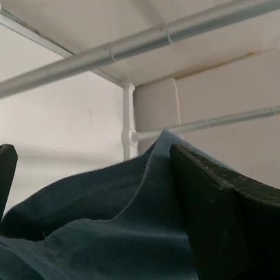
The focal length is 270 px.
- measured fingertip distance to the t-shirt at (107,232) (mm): 44
